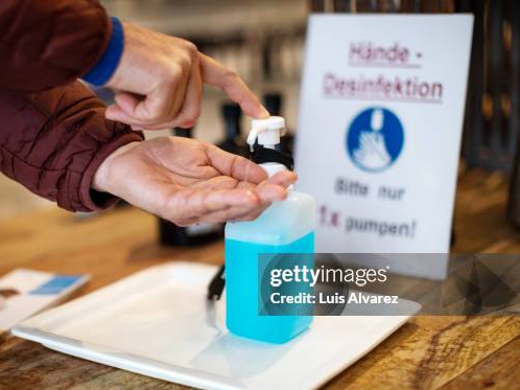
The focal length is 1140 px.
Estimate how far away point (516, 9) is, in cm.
170.9
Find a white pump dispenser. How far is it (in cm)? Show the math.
Pixel: (266, 241)
Edges: (256, 339), (279, 117)
Size in pixels = sqrt((279 - 256)**2 + (339 - 117)**2) = 223 px
Physical size ~ 22.9 cm
Depth = focal length * physical size / size in pixels = 1140 * 22.9 / 223 = 117.1 cm
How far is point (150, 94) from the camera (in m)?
1.13
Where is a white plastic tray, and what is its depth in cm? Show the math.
Pixel: (201, 338)
Edges: (22, 322), (373, 347)
Size in pixels = sqrt((373 - 22)**2 + (347 - 322)**2) = 352 px
Physical size ~ 37.7 cm
Depth = focal length * physical size / size in pixels = 1140 * 37.7 / 352 = 122.1 cm
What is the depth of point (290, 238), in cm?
115.2
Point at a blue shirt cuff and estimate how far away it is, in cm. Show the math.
Pixel: (108, 56)
Edges: (95, 85), (122, 24)
Size in pixels = sqrt((122 - 95)**2 + (85 - 24)**2) = 67 px
Physical size ~ 6.5 cm
Depth = focal length * physical size / size in pixels = 1140 * 6.5 / 67 = 110.6 cm
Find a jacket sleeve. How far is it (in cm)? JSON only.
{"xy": [24, 132], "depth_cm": 128.3}
